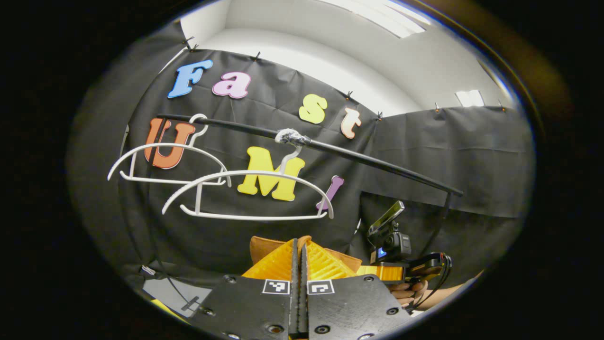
lens-to-rod at [378, 163] distance (cm): 23.4
point [344, 235] to the rod at [378, 163] dist (cm): 97.7
point-to-point distance point [340, 161]–point [198, 185] (cm): 90.1
sensor-to-point [340, 161] distance (cm): 98.0
camera-nearest of point [191, 180] and point [198, 185]: point [198, 185]
farther item, point [257, 104] vs point [344, 235]: point [344, 235]
